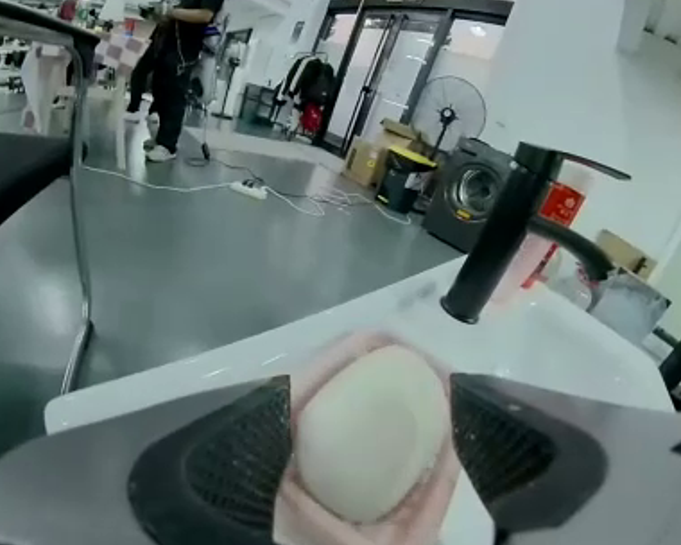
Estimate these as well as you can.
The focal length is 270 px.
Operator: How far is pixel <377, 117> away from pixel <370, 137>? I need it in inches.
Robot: 12.3 inches
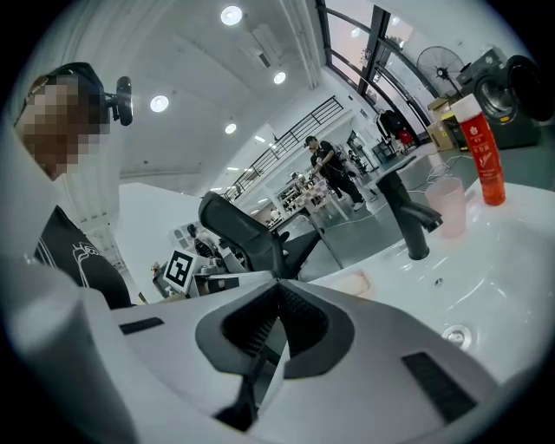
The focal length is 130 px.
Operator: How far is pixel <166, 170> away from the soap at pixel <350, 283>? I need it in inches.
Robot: 323.6 inches
